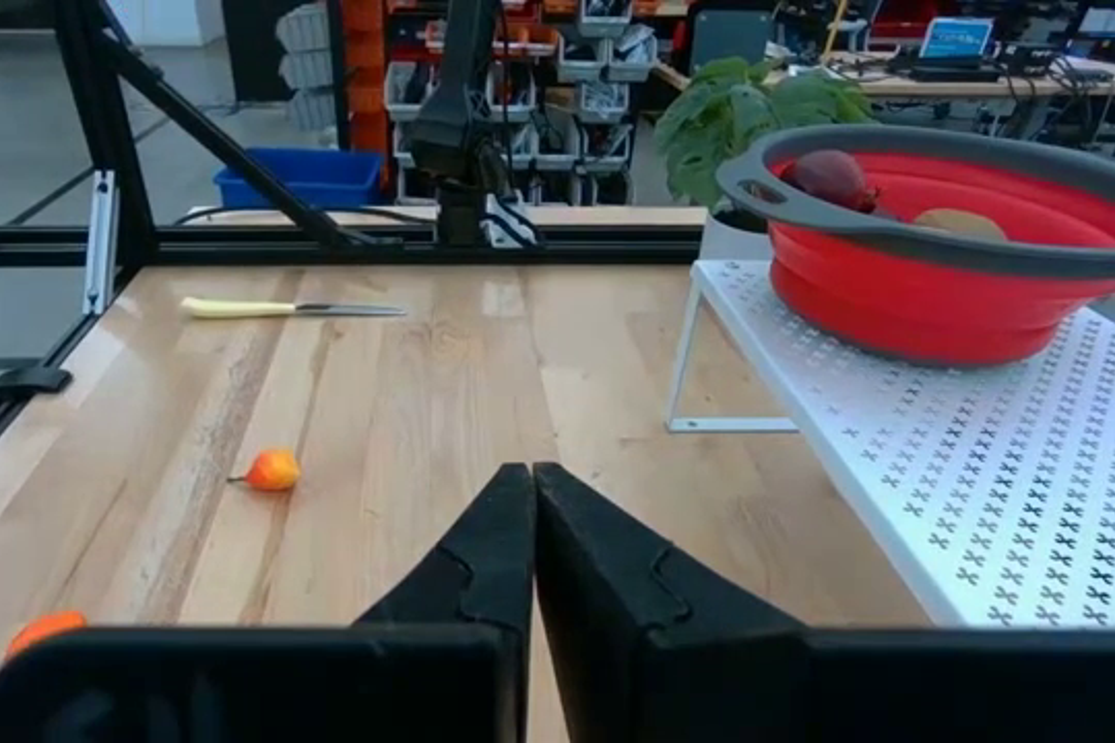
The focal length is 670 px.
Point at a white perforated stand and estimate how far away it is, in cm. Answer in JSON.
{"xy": [965, 453], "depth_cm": 28.5}
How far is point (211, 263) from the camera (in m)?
0.740
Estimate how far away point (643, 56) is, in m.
2.107
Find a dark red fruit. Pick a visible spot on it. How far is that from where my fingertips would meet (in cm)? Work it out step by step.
Where the fingertips would meet: pixel (524, 488), depth ≈ 10.9 cm
Dark red fruit: pixel (822, 174), depth ≈ 37.1 cm
Ahead = object depth − fingertip depth = 37.1 − 10.9 = 26.2 cm
Right of the fingertips ≈ 19.3 cm
Down from the fingertips ≈ -13.1 cm
Total distance = √(ahead² + right² + down²) = √(26.2² + 19.3² + (-13.1)²) = 35.1 cm
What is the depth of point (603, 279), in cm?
73.1
